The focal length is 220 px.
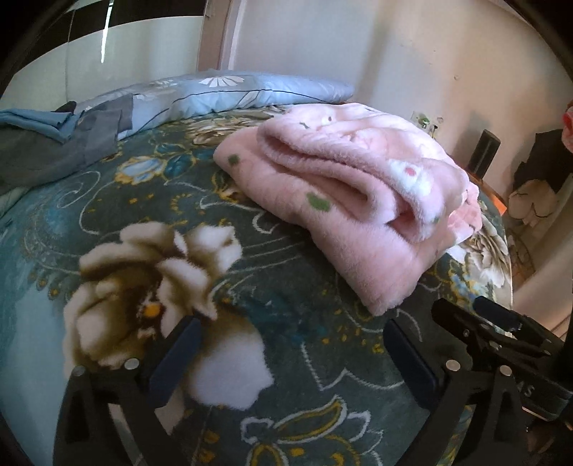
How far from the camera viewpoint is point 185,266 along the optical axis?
0.14 meters

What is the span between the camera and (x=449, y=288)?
16.9 cm

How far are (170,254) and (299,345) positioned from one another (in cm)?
10.8

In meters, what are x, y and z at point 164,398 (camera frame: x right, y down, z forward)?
(-0.049, 0.057, 0.061)

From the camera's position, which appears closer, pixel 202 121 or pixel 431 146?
pixel 431 146

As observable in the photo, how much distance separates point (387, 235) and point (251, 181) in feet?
0.37

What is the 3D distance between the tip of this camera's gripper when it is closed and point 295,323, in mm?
10

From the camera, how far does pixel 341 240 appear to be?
12.5cm

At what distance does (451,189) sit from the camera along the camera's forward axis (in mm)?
116

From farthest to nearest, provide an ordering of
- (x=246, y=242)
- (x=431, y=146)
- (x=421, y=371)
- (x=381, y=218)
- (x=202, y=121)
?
(x=202, y=121) > (x=431, y=146) > (x=246, y=242) > (x=381, y=218) > (x=421, y=371)

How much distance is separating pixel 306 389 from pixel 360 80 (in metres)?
2.13

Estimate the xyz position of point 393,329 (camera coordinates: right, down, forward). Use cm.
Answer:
(5.0, 3.8, 9.3)

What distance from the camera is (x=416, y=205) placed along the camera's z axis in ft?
0.33

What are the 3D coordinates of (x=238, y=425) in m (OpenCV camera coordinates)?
(-0.026, 0.085, 0.081)

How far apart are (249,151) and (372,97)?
189.3 centimetres

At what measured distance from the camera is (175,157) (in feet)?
0.77

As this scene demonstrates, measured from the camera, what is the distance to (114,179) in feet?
0.64

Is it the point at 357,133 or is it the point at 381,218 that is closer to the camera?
the point at 381,218

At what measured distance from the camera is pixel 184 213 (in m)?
0.17

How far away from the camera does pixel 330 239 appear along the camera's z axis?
0.13m

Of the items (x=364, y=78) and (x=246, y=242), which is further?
(x=364, y=78)

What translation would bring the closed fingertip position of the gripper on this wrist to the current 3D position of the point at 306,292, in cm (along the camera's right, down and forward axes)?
(1.1, -0.8, 1.0)

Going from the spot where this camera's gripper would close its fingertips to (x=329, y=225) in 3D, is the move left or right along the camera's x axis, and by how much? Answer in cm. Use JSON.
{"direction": "right", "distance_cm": 2.4}

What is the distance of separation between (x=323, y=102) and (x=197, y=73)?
820 millimetres

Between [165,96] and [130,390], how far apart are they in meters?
0.48

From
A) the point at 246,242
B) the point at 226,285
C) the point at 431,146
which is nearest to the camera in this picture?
the point at 226,285

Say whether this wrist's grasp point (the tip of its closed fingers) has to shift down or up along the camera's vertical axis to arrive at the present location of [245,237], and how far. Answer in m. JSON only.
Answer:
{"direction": "up", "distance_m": 0.046}
